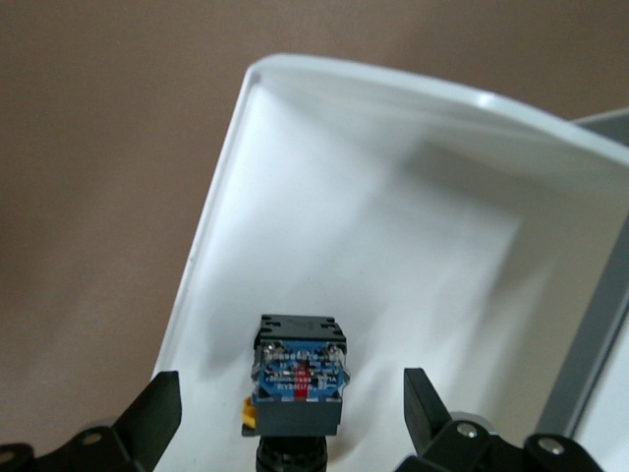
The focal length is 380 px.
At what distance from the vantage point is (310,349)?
14.6 centimetres

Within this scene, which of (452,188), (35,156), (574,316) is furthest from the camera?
(35,156)

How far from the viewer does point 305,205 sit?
0.16 meters

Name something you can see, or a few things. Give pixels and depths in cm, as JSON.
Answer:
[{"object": "blue label", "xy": [300, 379], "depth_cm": 14.4}, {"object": "drawer floor", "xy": [393, 216], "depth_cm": 17.1}]

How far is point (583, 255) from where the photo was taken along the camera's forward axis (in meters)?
0.14

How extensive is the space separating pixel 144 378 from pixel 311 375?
11.89 inches

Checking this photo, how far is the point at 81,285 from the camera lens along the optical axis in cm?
35.9

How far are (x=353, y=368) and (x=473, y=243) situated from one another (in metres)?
0.08

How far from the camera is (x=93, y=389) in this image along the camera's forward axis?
374 mm

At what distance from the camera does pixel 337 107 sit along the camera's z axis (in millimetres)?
148

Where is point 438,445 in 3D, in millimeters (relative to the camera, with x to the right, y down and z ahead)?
(31, 54, 97)

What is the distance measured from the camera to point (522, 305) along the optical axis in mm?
161

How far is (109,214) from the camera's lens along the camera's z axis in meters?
0.35

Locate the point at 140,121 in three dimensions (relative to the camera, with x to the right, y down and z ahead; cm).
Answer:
(-16.1, -10.6, 34.5)

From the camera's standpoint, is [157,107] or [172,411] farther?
[157,107]

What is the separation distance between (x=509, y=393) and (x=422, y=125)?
0.388 feet

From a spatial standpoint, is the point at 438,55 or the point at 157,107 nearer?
the point at 157,107

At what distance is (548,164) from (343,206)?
79mm
